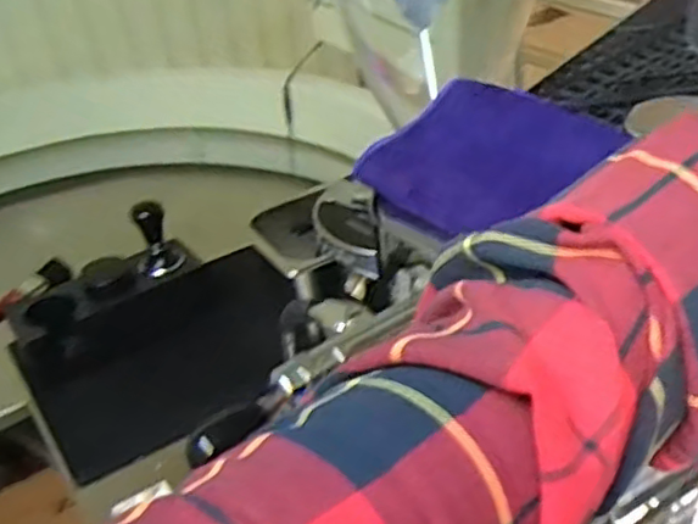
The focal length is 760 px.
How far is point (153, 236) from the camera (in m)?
1.006
